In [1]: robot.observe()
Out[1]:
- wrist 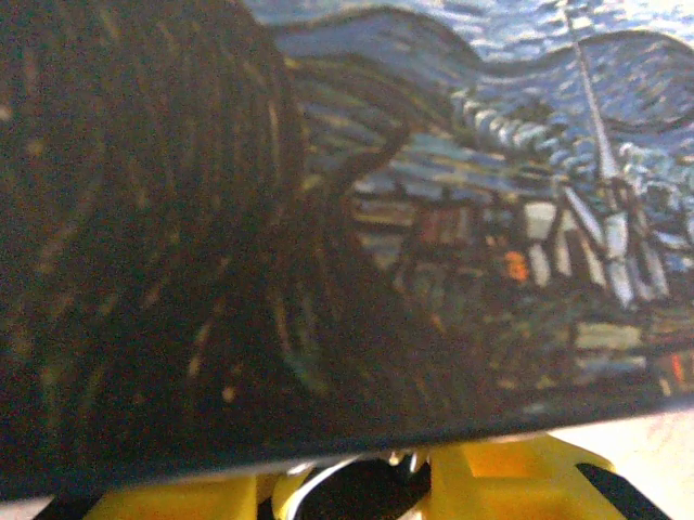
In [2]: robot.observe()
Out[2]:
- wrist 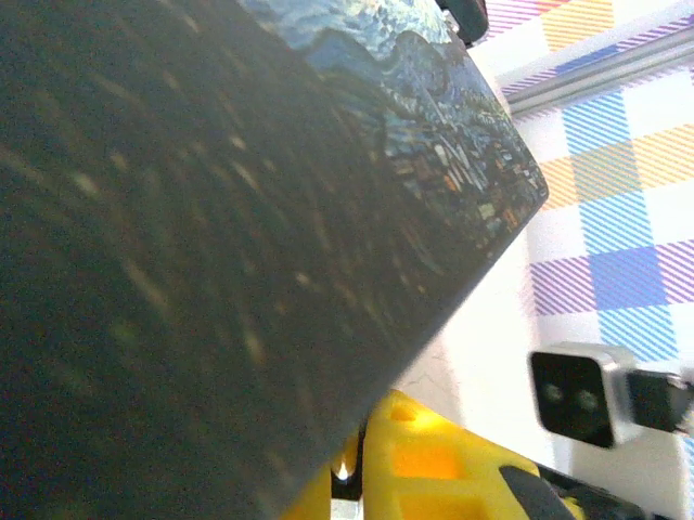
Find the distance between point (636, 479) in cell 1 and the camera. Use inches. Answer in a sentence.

The camera sees point (636, 479) in cell 1 at a depth of 5.1 inches.

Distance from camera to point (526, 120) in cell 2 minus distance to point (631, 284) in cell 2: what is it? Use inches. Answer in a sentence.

Compared with point (631, 284) in cell 2, point (526, 120) in cell 2 is farther from the lens by 5.6 inches.

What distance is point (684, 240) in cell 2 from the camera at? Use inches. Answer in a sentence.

The depth of point (684, 240) in cell 2 is 23.4 inches.

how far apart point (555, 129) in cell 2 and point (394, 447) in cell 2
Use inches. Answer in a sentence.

distance from point (555, 129) in cell 2 to point (394, 447) in cell 2 is roughly 31.4 inches

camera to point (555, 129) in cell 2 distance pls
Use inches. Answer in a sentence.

Relative to the camera, point (555, 129) in cell 2 sits at a depth of 28.8 inches.

